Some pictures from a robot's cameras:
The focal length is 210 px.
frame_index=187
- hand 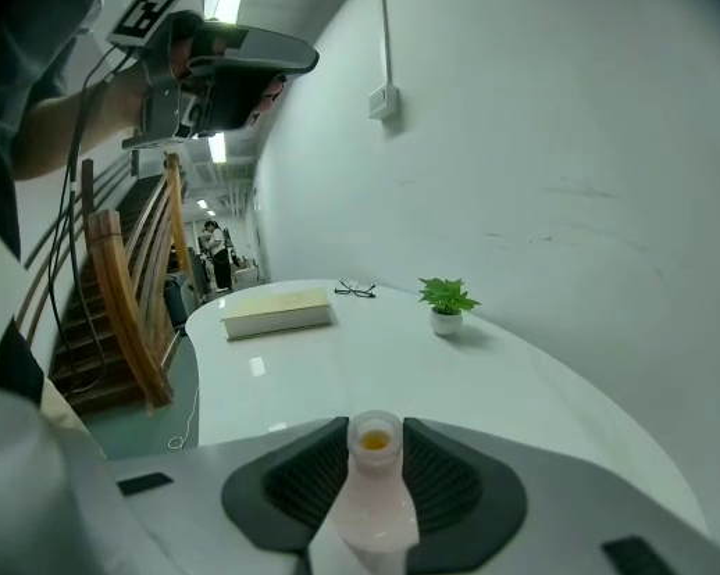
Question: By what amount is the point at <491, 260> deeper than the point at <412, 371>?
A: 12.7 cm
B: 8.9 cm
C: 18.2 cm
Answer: A

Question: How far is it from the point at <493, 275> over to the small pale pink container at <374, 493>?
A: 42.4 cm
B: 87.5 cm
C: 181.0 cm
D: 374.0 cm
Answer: A

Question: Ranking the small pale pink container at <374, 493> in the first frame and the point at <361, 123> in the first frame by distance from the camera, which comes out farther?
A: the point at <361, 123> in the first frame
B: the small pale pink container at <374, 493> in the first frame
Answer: A

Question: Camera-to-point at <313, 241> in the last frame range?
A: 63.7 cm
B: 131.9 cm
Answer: B

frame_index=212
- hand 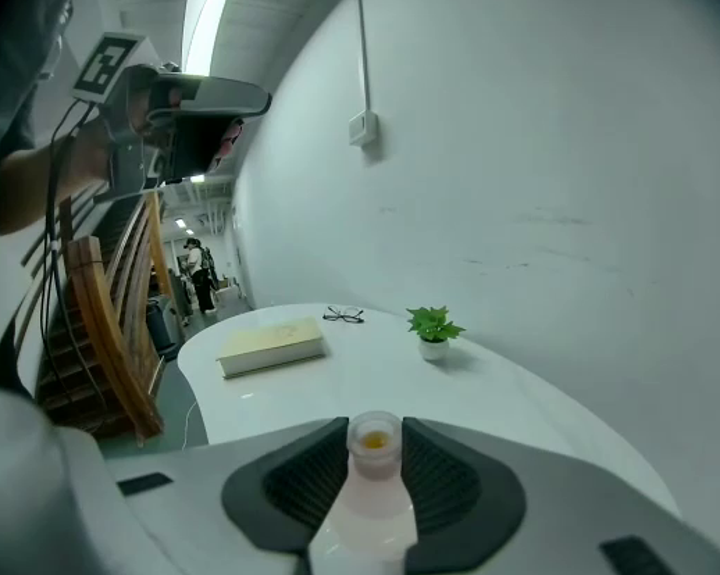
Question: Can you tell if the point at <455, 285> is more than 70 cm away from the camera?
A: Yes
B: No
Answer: B

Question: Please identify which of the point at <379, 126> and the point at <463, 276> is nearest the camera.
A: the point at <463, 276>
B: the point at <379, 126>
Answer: A

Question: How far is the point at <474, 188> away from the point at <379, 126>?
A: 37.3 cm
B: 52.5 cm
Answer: A

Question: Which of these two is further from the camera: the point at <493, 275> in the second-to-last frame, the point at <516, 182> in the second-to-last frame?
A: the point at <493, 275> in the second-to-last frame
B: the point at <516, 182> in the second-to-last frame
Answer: A

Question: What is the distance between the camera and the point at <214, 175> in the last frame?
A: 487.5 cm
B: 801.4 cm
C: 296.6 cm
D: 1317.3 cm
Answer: C

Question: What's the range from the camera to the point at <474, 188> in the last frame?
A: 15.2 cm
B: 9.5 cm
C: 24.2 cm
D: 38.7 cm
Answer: D

